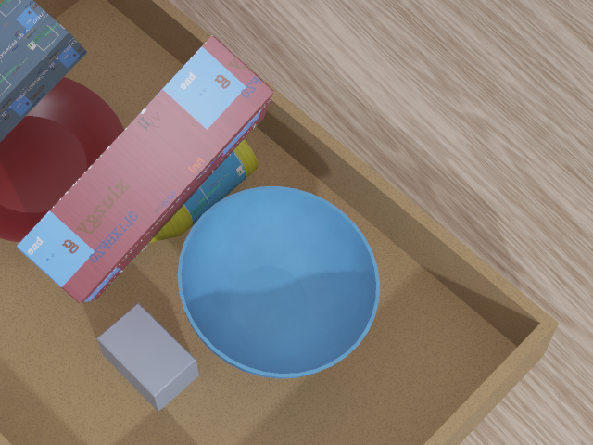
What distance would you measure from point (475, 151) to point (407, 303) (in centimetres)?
17.8

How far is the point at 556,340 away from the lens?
1.158 metres

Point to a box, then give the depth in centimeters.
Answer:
[148, 172], 99.8 centimeters

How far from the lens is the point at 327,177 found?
121.1cm

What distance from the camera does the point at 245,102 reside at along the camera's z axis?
100.6 cm

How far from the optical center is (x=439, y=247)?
3.710 ft

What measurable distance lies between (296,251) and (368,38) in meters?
0.280

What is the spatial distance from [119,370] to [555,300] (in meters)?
0.398

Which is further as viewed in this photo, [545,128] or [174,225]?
[545,128]

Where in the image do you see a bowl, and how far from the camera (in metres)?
(278, 282), 1.135 metres

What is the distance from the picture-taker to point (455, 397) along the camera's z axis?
113.0 centimetres

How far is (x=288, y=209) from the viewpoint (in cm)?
112.6

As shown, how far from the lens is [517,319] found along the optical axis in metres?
1.113

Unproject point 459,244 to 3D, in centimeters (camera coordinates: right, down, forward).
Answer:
(14.1, 1.9, 111.8)

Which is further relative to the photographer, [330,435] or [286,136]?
[286,136]

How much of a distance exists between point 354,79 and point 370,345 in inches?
11.26

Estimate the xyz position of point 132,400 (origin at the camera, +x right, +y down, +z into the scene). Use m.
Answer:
(-0.143, 0.155, 1.127)

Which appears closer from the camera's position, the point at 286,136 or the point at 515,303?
the point at 515,303

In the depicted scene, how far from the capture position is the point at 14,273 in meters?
1.183
